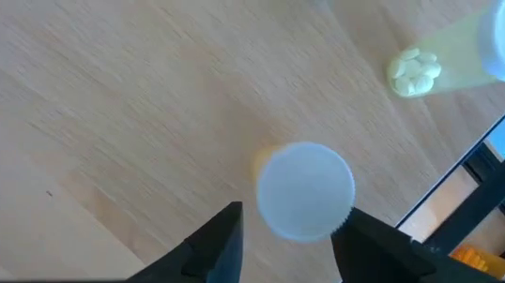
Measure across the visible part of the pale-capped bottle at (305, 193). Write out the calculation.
Real size ≈ 2.5 cm
Edges: (298, 142), (312, 241)
Size in the image = √((312 − 298)² + (241 − 142)²) = 100 px
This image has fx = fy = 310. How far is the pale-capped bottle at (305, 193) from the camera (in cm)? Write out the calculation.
Depth = focal length × real size / size in the image = 310 × 2.5 / 100 = 7.8 cm
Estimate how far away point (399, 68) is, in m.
0.129
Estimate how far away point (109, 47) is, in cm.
12.4
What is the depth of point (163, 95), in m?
0.128
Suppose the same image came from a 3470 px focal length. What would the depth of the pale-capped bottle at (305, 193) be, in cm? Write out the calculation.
Depth = focal length × real size / size in the image = 3470 × 2.5 / 100 = 86.8 cm
